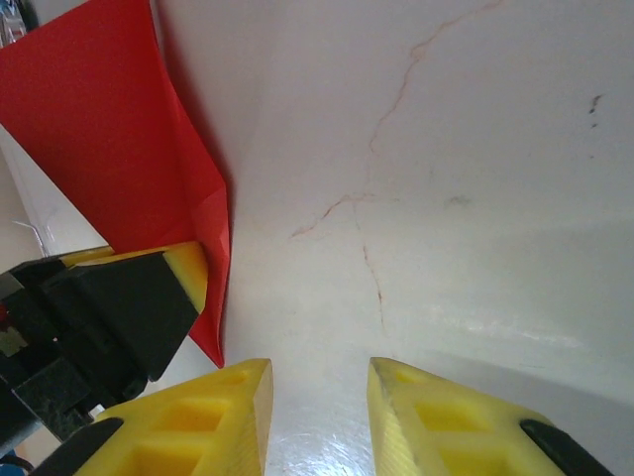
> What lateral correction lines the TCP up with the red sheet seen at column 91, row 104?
10.5 centimetres left
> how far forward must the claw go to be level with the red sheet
11.5 centimetres
